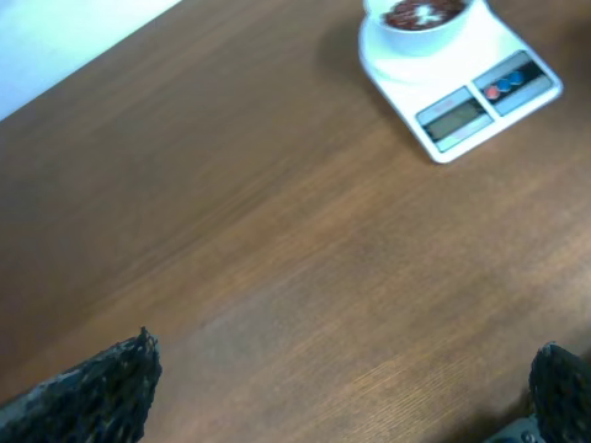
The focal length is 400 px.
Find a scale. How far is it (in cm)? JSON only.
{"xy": [464, 90], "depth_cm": 42.8}
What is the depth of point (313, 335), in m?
0.39
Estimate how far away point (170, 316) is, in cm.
43.5
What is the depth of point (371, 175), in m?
0.44
